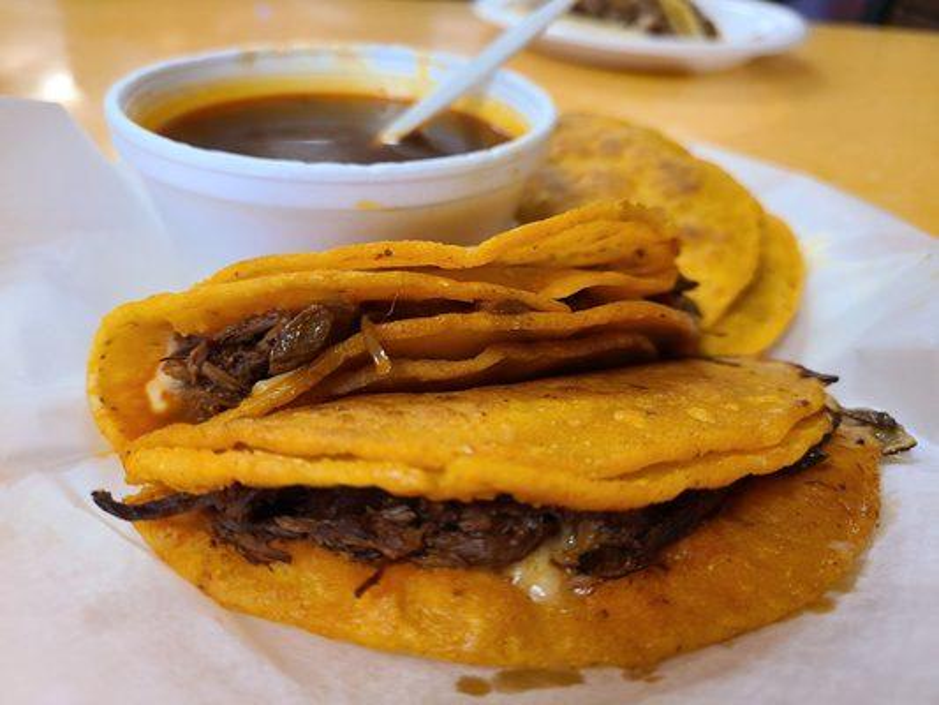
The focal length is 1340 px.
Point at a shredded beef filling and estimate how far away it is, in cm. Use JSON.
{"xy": [436, 524], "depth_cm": 24.0}
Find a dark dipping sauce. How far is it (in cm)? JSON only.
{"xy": [325, 129], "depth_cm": 32.3}
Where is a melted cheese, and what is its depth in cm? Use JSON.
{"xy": [539, 575], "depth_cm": 24.5}
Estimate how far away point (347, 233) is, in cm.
29.2
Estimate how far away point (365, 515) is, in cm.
24.1
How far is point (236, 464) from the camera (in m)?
0.226
